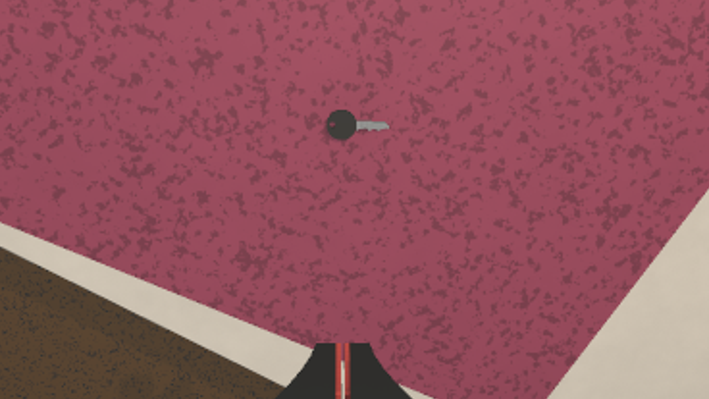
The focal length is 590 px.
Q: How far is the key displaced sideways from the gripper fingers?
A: 6 mm right
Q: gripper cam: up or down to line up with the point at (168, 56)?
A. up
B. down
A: A.
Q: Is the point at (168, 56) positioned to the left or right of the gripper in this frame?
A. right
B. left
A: B.
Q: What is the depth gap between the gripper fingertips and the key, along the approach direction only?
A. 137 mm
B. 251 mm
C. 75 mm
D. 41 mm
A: B.
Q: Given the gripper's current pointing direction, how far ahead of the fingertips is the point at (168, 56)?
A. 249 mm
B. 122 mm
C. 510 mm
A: A.
